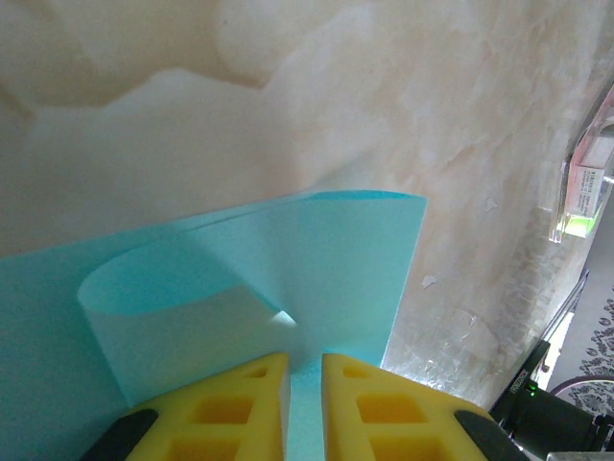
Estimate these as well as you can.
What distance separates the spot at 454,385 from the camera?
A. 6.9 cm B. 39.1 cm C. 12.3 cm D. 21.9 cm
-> D
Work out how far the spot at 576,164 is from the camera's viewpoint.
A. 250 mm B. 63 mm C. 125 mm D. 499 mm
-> A
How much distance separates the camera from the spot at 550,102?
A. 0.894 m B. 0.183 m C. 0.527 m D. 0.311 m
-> B
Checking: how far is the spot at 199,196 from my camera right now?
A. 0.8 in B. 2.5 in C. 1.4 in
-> B
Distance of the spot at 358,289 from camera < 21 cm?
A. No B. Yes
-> B
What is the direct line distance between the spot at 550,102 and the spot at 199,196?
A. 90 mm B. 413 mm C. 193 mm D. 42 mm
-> C
